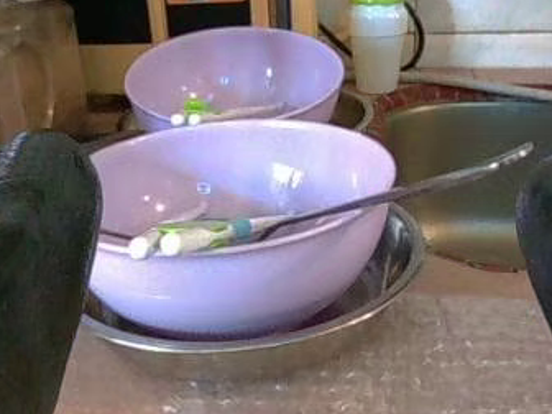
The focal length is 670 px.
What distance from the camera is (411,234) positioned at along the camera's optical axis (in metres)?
0.28

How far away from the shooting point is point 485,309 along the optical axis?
30.2 cm

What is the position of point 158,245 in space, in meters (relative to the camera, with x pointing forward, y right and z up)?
(0.234, -0.042, -0.013)

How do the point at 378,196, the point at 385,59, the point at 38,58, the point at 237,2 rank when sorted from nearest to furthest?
the point at 378,196, the point at 38,58, the point at 237,2, the point at 385,59

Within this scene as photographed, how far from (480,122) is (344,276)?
16.18 inches

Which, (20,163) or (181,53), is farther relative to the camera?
(181,53)

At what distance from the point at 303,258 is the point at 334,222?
0.059ft

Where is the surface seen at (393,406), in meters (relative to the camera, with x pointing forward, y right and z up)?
(0.253, 0.044, -0.075)

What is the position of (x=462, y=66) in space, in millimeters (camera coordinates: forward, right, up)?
(690, 195, 148)

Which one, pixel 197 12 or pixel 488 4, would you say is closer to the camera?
pixel 197 12

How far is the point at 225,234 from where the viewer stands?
23.9 cm

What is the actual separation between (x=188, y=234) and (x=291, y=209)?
0.10m

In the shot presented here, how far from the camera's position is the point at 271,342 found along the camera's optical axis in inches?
9.71

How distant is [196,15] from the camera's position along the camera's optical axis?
0.54 m

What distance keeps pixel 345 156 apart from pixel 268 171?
45 mm

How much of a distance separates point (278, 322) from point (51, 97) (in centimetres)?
30.1

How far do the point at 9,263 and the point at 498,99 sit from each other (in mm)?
605

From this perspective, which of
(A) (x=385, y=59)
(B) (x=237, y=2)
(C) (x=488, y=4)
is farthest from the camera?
(C) (x=488, y=4)

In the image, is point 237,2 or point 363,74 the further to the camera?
point 363,74

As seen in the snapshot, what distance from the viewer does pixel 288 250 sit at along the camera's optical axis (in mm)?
241

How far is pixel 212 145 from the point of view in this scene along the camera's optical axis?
349 millimetres

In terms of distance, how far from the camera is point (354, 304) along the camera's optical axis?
0.27m

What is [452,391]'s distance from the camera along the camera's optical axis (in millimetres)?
258
